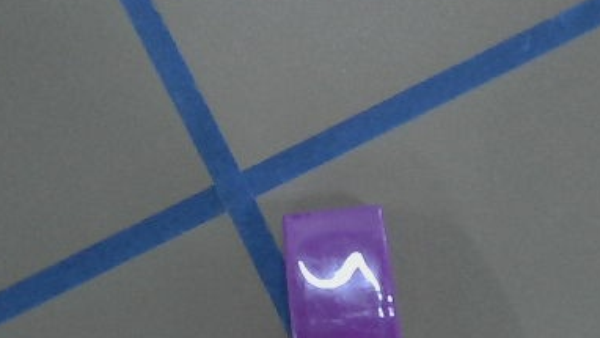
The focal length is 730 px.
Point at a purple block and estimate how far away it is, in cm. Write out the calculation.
Position in the image: (341, 285)
Edge pixels: (291, 310), (394, 298)
Apparent size = √((394 - 291)² + (310 - 298)²) = 104 px
True size ≈ 3.0 cm
Distance from the camera = focal length × true size / apparent size = 730 × 3.0 / 104 = 21.1 cm
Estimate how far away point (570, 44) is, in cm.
24.2
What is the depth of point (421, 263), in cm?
24.1
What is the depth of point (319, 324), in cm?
20.8
